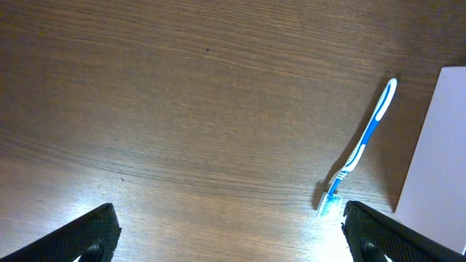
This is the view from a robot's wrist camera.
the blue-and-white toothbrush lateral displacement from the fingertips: 126 mm right
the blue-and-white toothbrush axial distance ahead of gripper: 163 mm
